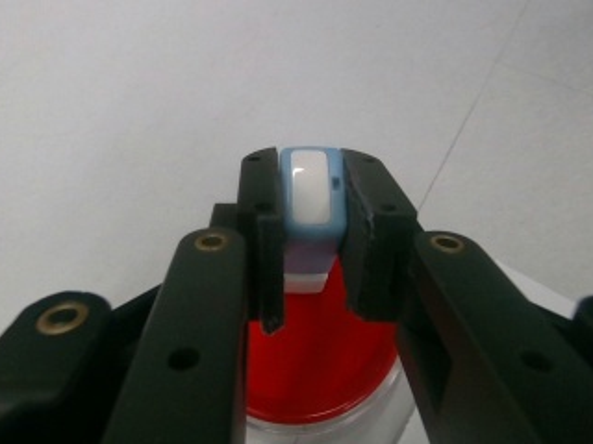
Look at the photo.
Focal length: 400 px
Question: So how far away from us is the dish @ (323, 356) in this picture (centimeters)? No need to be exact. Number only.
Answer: 13

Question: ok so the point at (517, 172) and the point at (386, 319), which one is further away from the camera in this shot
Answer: point at (517, 172)

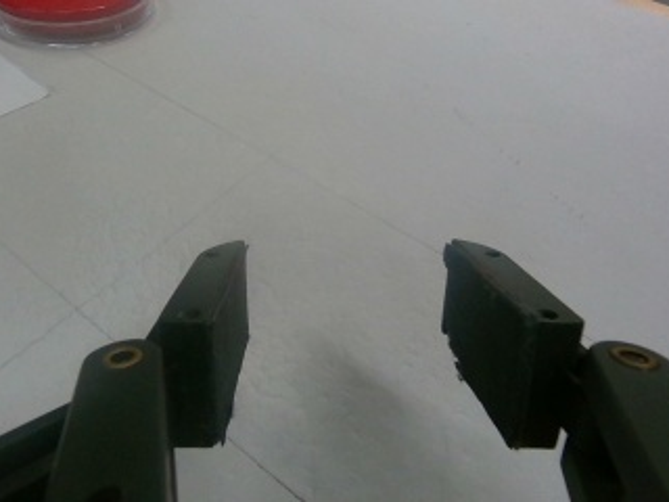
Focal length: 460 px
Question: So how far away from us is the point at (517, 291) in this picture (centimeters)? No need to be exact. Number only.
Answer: 8

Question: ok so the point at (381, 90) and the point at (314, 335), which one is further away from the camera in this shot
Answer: point at (381, 90)

